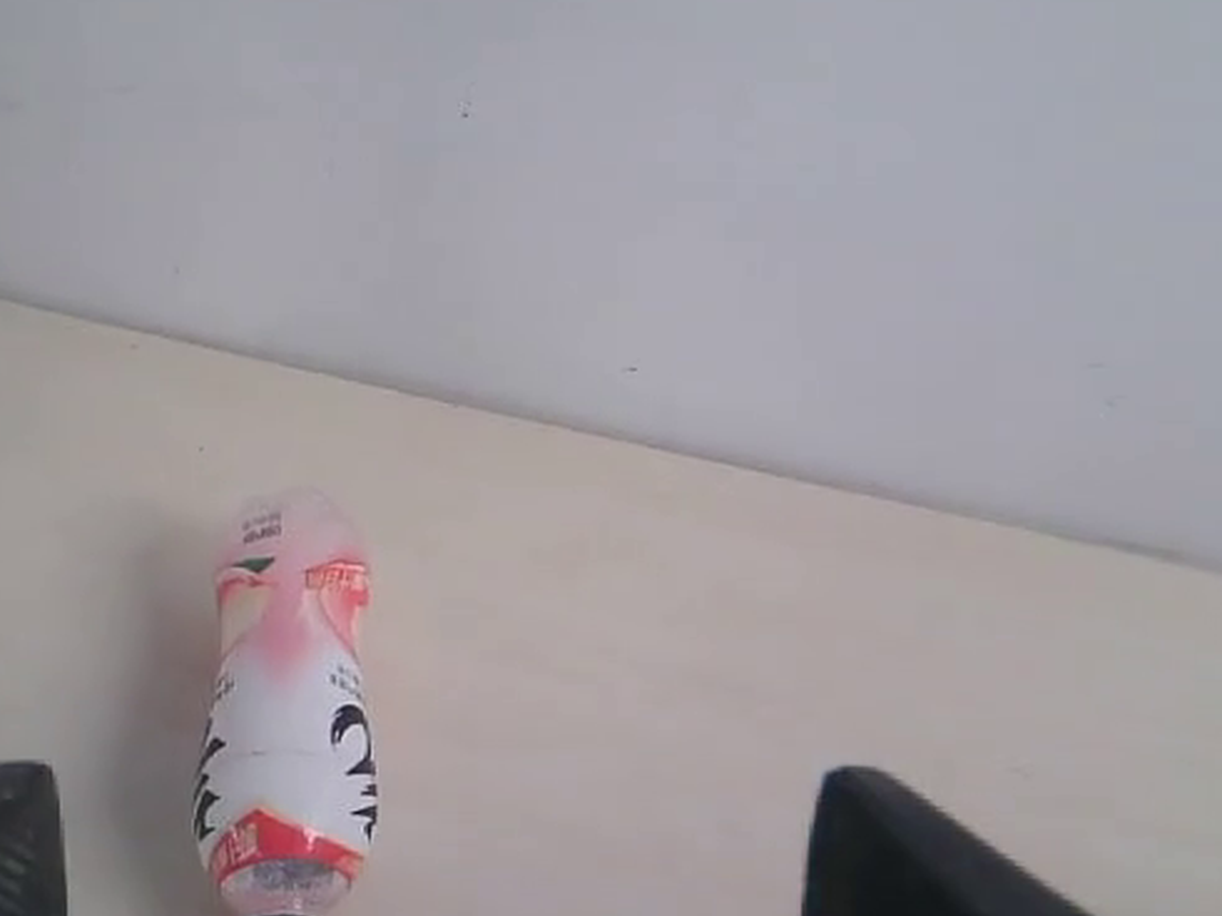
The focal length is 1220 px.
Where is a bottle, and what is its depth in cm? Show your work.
Position in the image: (292, 738)
Edges: (200, 749), (374, 749)
Span in the image = 374 - 200 = 174 px
Physical span ~ 6.4 cm
Distance from the camera = focal length * physical span / span in the image = 1220 * 6.4 / 174 = 44.9 cm
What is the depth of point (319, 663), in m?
0.471
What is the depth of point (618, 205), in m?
0.547
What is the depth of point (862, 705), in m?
0.540
